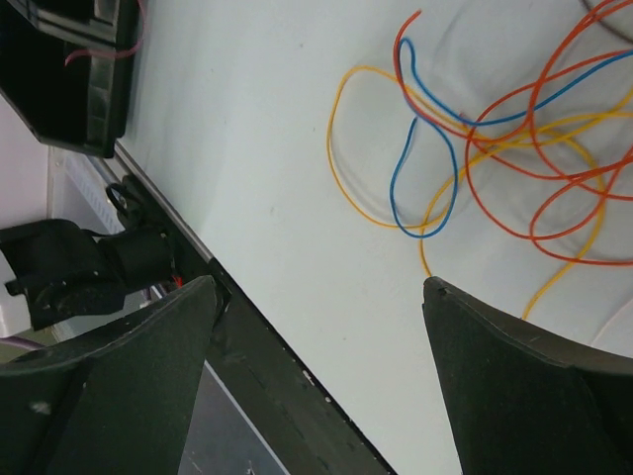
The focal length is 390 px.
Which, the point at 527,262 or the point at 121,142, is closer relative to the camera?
the point at 527,262

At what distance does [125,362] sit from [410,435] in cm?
26.0

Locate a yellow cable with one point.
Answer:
[332, 168]

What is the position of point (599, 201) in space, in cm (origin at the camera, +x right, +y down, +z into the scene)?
(13.1, -1.8, 17.9)

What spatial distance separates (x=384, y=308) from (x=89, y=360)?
8.70 inches

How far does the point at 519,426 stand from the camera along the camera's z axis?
0.251 feet

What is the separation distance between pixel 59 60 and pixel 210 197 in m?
0.298

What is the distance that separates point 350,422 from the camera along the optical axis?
1.060 feet

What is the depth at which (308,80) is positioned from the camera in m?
0.265

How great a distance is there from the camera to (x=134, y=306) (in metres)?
0.523

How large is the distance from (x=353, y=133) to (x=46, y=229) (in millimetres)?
274

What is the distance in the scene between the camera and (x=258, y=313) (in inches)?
14.28

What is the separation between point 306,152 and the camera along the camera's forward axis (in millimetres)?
282

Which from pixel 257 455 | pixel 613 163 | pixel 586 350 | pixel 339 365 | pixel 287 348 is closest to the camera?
pixel 586 350

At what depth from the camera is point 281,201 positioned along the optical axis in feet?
1.016

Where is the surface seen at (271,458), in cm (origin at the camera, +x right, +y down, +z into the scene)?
(-5.2, 23.0, 40.4)

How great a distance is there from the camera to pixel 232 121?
32.1 centimetres
